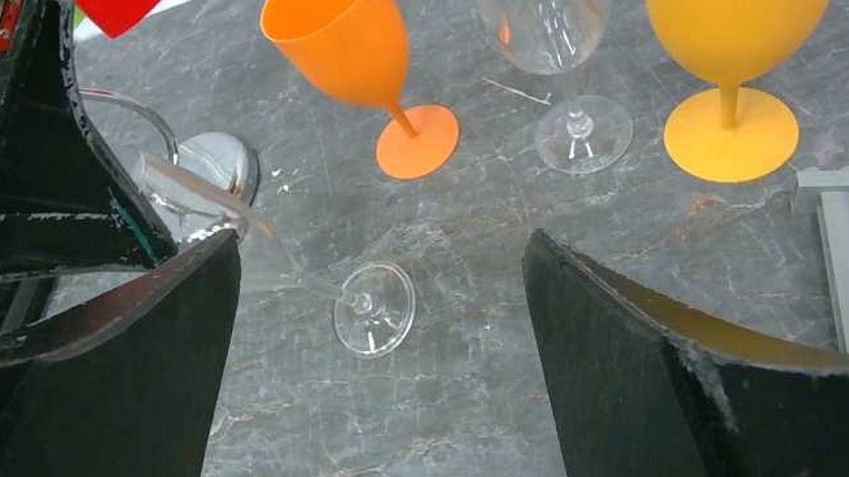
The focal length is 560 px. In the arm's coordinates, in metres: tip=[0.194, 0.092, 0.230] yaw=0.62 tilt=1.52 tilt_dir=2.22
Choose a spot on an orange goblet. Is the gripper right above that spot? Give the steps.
Orange goblet: pixel (354, 35)
Where the gripper would land: (559, 418)
Gap right in the picture: about -0.056 m
Gap up in the picture: about 0.191 m
Picture right, in the arm's axes = (cos(yaw), sin(yaw)) = (cos(0.62), sin(0.62)) = (0.814, 0.581)
Picture up, in the arm's axes = (-sin(yaw), cos(yaw)) = (-0.581, 0.814)
Move = gap right * picture right + gap up * picture up = -0.056 * (0.814, 0.581) + 0.191 * (-0.581, 0.814) = (-0.157, 0.123) m
New position = tip + move = (0.194, 0.092) + (-0.157, 0.123) = (0.037, 0.215) m
Length of the move = sqrt((-0.157)^2 + 0.123^2) = 0.199 m
Lined up (within 0.02 m)? 0.199 >= 0.02, so no
